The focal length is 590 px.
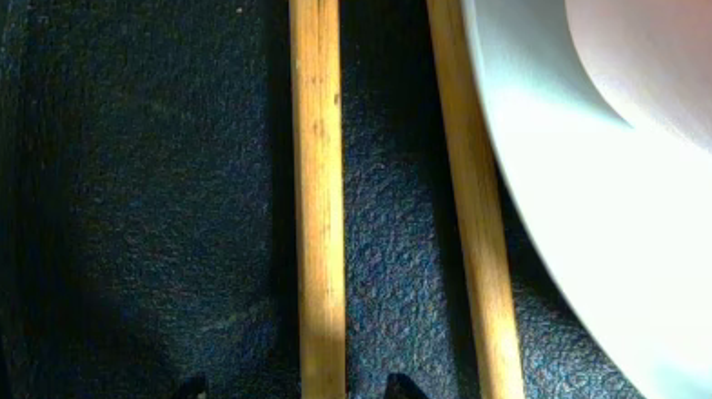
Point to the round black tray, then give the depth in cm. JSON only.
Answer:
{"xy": [118, 234], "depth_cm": 9.9}

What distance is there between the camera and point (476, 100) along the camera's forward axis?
9.9cm

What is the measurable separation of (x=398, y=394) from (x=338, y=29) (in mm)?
59

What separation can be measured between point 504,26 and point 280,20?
0.117 feet

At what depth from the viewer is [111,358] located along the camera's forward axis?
0.334ft

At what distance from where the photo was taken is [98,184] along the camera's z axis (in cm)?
9.8

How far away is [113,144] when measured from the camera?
97 mm

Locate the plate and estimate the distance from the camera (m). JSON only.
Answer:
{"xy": [665, 307], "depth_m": 0.104}

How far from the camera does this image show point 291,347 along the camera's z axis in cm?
10.5

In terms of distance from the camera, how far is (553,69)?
0.312ft

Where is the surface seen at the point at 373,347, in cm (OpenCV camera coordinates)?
(0.3, 2.7, 10.7)

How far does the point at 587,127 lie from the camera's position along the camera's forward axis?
0.324 ft

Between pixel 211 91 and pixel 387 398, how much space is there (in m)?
0.06

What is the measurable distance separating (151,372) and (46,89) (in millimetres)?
53

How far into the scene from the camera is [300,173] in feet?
0.32

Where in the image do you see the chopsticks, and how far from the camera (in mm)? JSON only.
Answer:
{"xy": [315, 144], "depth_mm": 96}

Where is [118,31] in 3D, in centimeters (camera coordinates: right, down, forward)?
(-4.0, -2.8, 9.5)
